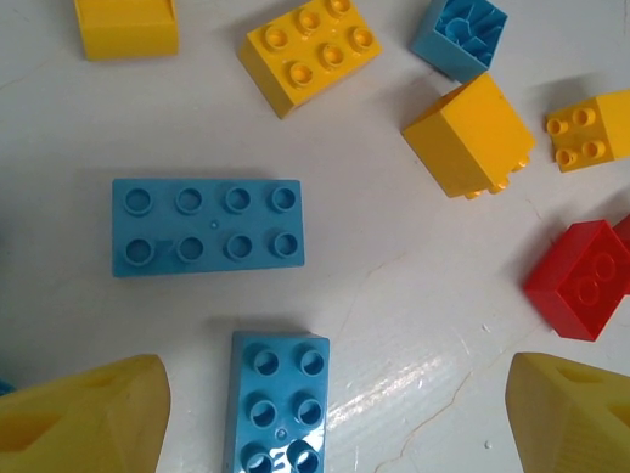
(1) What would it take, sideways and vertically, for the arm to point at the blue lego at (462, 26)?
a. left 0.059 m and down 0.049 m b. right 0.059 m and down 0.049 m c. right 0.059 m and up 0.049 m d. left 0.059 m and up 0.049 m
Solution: c
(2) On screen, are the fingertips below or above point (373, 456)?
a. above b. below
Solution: a
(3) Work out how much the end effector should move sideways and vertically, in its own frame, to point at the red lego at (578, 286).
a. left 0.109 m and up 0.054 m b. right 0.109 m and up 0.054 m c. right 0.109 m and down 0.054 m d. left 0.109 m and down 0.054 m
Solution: c
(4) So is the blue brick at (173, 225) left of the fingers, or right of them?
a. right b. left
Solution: b
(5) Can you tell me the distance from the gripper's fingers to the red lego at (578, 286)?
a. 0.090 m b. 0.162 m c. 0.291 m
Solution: b
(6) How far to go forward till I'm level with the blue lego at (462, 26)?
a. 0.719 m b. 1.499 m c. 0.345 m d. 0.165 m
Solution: d
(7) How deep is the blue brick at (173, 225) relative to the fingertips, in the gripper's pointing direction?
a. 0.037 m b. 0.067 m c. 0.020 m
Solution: b
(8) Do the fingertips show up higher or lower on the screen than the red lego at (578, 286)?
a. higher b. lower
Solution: b
